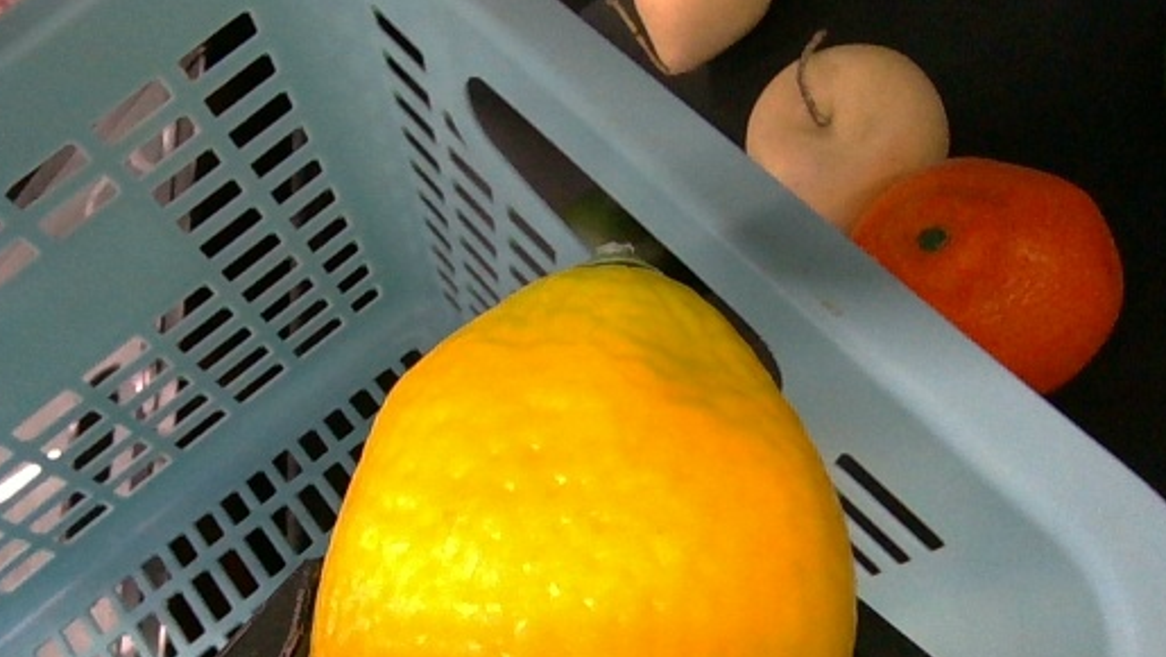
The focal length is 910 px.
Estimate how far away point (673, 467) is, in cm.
7.2
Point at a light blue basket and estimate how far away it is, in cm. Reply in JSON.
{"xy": [89, 291], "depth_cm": 26.8}
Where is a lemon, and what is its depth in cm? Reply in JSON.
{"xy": [585, 606], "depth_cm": 6.8}
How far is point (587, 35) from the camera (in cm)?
17.9
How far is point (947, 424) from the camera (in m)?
0.14
